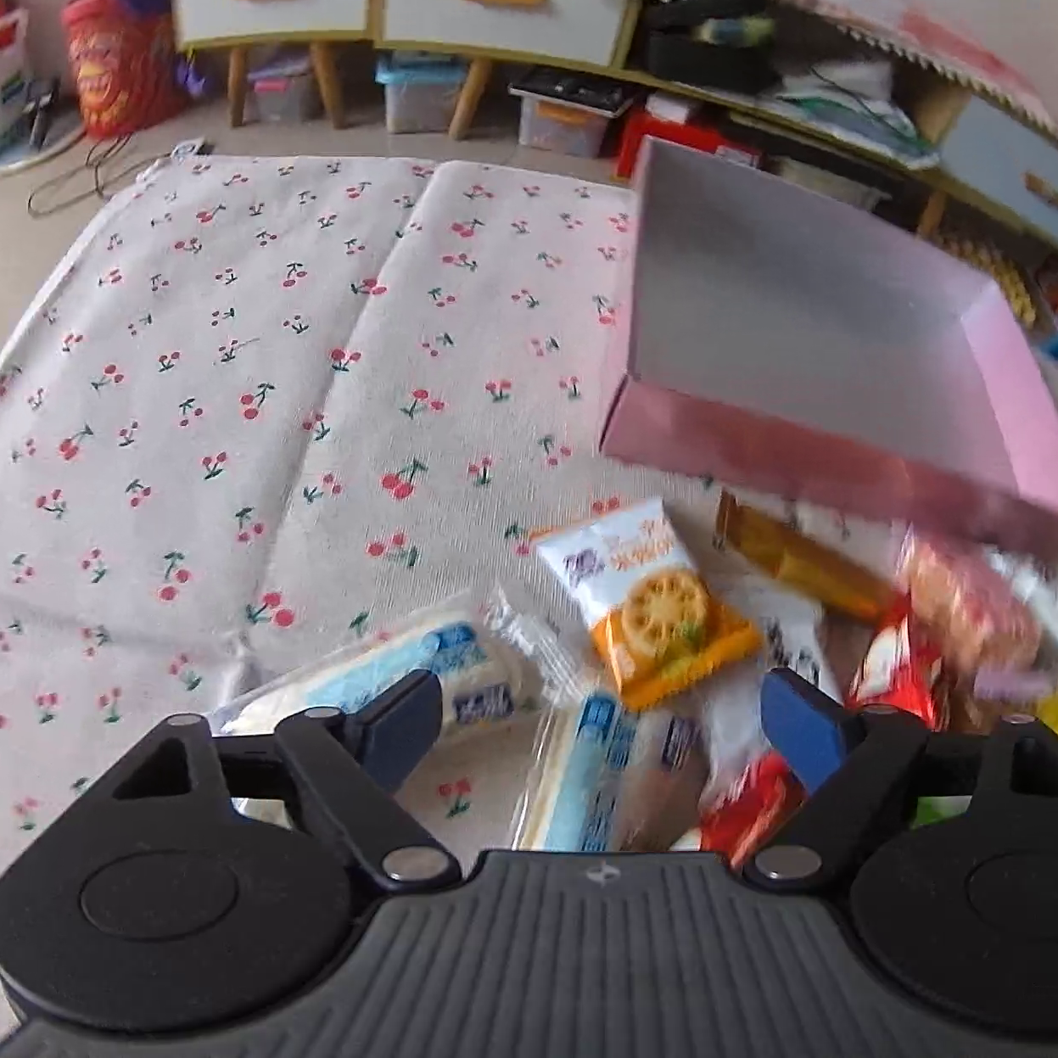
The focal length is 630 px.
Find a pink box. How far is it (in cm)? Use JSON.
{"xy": [797, 347], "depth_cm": 30.4}
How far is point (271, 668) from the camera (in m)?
0.18
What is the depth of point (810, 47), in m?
0.75
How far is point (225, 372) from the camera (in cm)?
22.2
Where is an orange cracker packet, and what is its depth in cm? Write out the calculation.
Pixel: (659, 630)
Opposite edges: (590, 628), (696, 568)
Apparent size = √((696 − 590)² + (628 − 568)²) = 122 px
Real size ≈ 3.9 cm
Depth = focal length × real size ÷ apparent size = 630 × 3.9 ÷ 122 = 20.1 cm
